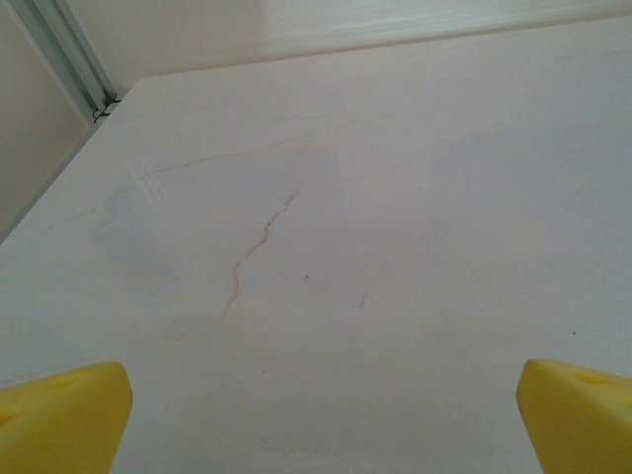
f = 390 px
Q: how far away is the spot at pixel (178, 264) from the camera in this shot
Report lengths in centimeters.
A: approx. 23.0 cm
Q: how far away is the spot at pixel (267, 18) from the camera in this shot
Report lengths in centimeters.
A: approx. 41.0 cm
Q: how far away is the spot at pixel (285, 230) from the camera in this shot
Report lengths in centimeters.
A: approx. 23.5 cm
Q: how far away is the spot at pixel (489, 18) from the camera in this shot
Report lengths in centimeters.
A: approx. 39.2 cm
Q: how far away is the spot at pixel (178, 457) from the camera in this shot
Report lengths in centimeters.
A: approx. 15.5 cm
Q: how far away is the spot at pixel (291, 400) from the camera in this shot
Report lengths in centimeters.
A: approx. 16.4 cm
